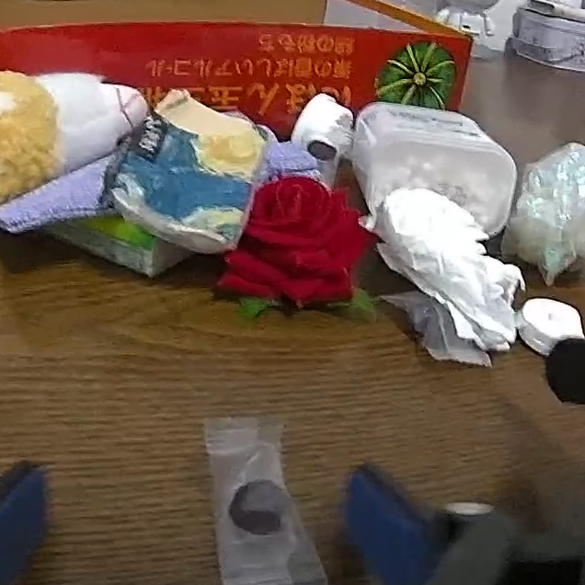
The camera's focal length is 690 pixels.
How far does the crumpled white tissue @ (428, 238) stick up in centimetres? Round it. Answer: 4
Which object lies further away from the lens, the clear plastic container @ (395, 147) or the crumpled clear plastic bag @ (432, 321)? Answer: clear plastic container
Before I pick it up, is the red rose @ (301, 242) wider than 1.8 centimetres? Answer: Yes.
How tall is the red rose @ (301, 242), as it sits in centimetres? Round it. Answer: 4
